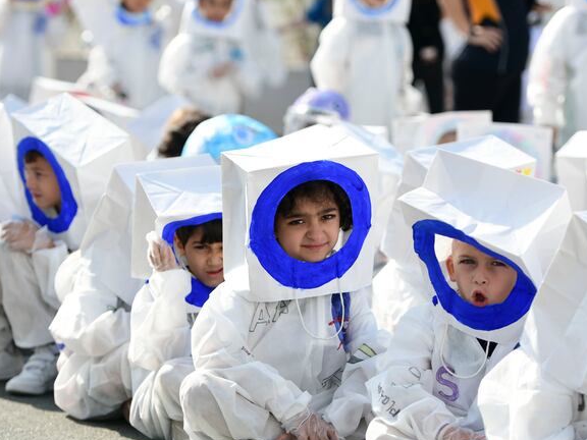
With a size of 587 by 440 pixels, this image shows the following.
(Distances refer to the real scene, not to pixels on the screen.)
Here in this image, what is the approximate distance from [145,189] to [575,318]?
1.67 m

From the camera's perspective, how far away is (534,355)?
3.56 meters

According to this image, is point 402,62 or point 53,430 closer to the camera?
point 53,430

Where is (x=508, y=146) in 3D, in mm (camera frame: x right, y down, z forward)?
(729, -251, 4834)

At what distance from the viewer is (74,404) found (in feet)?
16.2

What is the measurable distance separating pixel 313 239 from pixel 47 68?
25.9 feet

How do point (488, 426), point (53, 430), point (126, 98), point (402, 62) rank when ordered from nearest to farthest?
1. point (488, 426)
2. point (53, 430)
3. point (402, 62)
4. point (126, 98)

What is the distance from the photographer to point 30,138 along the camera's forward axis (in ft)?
17.8

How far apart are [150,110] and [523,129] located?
1.76 meters

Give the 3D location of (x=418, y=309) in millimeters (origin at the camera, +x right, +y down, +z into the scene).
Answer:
(367, 262, 4181)

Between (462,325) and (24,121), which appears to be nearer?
(462,325)

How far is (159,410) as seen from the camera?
4.56m

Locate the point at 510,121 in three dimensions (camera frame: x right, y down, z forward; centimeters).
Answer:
(127, -58, 838)

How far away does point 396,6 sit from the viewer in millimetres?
8305

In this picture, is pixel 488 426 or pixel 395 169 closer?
pixel 488 426

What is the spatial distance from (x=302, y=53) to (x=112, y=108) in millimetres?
8901

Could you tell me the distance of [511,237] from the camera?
3.76 metres

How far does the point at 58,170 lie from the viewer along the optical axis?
5.37 meters

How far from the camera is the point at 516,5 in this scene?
8276 mm

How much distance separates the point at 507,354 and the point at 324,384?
748 mm

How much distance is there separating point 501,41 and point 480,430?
4.63 metres

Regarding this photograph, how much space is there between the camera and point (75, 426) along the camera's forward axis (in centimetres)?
488

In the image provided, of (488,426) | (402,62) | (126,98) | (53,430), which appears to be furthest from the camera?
(126,98)
